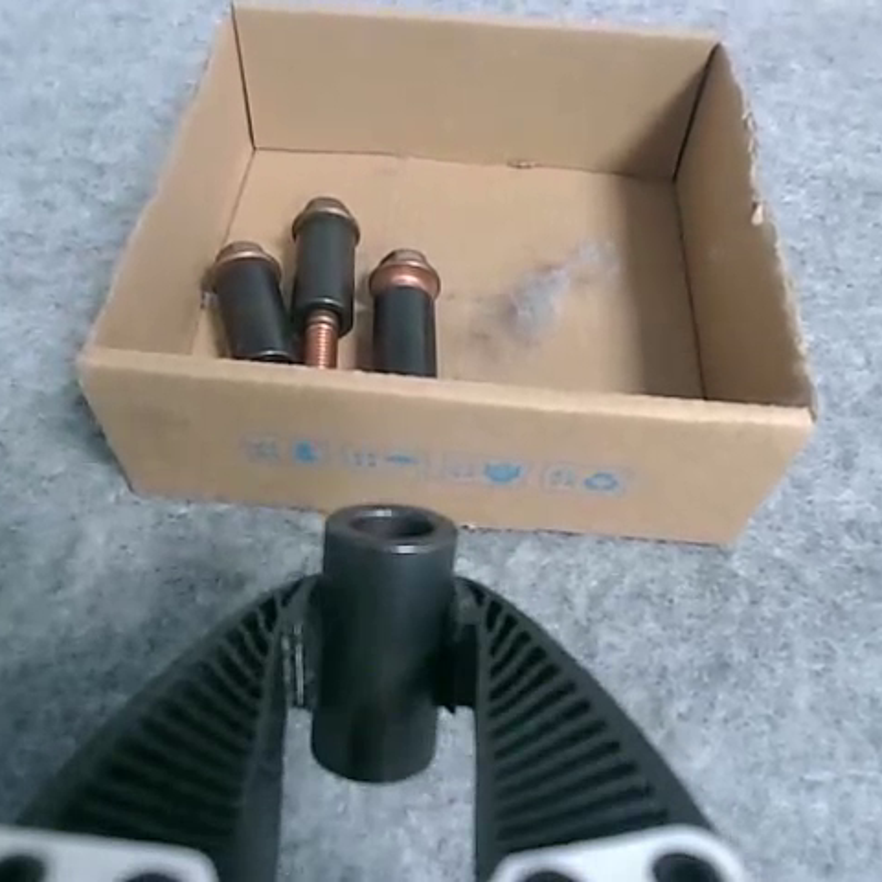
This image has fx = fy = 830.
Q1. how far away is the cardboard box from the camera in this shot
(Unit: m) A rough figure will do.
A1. 0.19

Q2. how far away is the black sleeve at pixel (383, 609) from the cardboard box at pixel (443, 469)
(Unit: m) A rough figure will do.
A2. 0.08

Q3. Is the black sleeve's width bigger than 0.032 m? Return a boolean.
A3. False

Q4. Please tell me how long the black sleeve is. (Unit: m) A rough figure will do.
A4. 0.04

